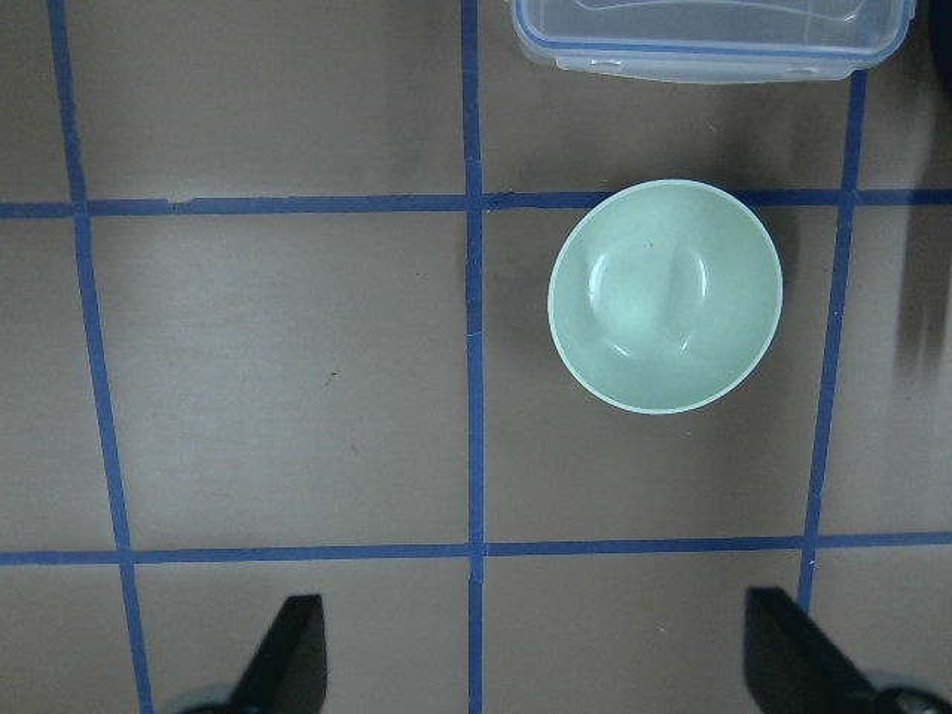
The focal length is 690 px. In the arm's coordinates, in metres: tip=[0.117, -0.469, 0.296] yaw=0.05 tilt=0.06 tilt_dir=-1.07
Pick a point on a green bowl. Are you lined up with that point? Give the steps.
Green bowl: pixel (665, 286)
Where the gripper would land: (488, 375)
Gap right in the picture ≈ 0.113 m
Gap up in the picture ≈ 0.056 m
Picture right, in the arm's axes = (cos(yaw), sin(yaw)) = (cos(0.05), sin(0.05)) = (0.999, 0.050)
Picture up, in the arm's axes = (-sin(yaw), cos(yaw)) = (-0.050, 0.999)
Move = gap right × picture right + gap up × picture up = 0.113 × (0.999, 0.050) + 0.056 × (-0.050, 0.999) = (0.110, 0.062) m
Target = tip + move = (0.117, -0.469) + (0.110, 0.062) = (0.227, -0.407) m
Distance to move = √(0.110² + 0.062²) = 0.126 m
Lined up (within 0.02 m)? 0.126 ≥ 0.02, so no
